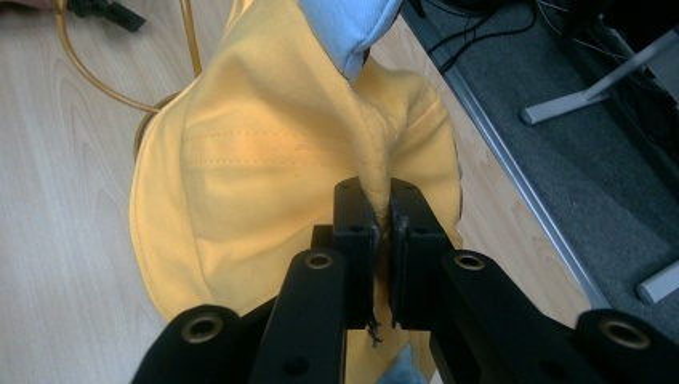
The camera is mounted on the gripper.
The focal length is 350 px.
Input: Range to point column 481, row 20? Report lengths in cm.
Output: 158.0 centimetres or so.
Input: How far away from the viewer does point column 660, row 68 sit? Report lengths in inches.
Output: Roughly 49.7 inches.
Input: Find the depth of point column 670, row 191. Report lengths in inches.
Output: Approximately 57.4 inches.
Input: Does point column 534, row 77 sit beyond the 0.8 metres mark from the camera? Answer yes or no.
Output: yes
